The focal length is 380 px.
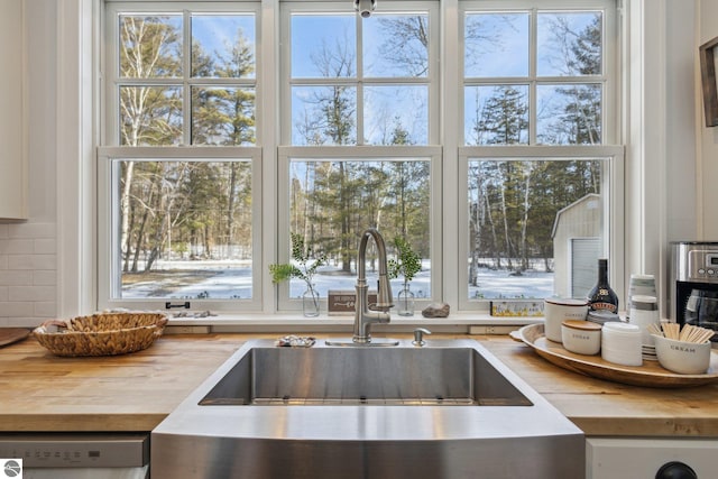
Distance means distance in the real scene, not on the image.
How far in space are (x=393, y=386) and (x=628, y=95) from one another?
5.50 feet

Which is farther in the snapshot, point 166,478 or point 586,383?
point 586,383

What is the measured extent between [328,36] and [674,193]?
1.72 m

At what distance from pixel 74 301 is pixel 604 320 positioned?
2133 mm

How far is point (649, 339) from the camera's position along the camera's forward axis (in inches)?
45.8

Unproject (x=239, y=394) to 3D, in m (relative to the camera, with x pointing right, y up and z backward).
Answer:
(-0.41, -0.53, -1.29)

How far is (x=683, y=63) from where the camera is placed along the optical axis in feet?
5.38

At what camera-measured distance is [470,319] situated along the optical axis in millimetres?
1664

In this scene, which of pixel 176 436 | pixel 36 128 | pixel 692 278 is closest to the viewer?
pixel 176 436

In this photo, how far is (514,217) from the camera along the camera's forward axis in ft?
5.94

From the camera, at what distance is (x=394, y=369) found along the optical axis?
4.64 ft

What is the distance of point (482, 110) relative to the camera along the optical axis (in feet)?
5.99

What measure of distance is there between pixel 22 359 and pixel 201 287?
693 millimetres

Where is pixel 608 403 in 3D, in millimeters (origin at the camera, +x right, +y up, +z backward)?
(634, -416, -964)

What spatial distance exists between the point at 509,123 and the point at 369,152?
69 centimetres

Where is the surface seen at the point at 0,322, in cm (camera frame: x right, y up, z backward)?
(-157, -36, -166)

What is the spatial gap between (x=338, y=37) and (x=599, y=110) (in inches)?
51.6

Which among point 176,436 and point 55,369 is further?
point 55,369

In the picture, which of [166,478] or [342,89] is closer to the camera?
[166,478]

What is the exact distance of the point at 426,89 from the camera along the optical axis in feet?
6.04

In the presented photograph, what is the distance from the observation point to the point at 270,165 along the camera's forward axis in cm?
177

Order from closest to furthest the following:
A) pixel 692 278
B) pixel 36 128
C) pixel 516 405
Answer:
pixel 516 405, pixel 692 278, pixel 36 128

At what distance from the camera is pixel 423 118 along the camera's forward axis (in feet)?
6.03
